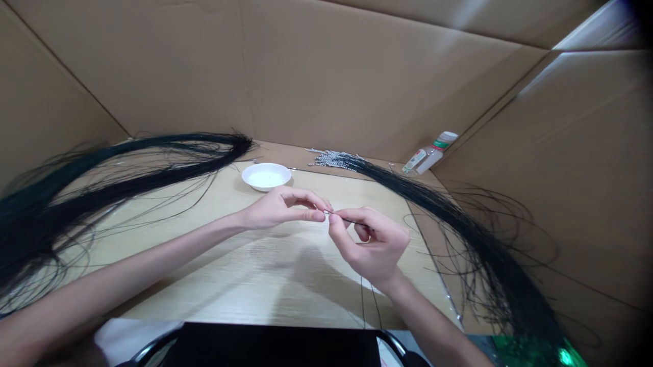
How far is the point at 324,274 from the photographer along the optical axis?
27.6 centimetres

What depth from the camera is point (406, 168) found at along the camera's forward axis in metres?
0.584

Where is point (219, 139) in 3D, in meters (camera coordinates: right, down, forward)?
(-0.341, -0.195, 0.545)

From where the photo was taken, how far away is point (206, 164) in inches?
17.59

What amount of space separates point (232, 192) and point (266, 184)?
9.1 centimetres

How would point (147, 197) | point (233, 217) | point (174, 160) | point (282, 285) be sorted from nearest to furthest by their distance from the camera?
1. point (233, 217)
2. point (282, 285)
3. point (147, 197)
4. point (174, 160)

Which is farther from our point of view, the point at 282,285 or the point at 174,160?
the point at 174,160

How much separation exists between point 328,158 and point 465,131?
0.457 m

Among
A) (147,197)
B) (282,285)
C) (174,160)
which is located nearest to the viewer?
(282,285)

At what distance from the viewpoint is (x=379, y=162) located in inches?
25.72

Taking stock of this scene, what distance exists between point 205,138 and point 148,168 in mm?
206

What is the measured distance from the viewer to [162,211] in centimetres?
32.9

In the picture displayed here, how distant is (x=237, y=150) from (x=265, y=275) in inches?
18.29

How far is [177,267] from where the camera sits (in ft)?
0.717

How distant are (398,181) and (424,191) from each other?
8.6 cm

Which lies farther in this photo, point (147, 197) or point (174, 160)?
point (174, 160)

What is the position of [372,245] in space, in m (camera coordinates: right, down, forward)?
(0.054, 0.086, 0.164)

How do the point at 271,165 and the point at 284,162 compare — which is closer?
the point at 271,165

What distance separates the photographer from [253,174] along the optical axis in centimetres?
39.3

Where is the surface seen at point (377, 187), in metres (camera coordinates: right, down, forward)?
(0.184, 0.019, 0.510)

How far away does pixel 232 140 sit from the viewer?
0.551m

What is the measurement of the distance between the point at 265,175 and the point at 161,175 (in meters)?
0.255

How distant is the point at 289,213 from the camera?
20.6 centimetres
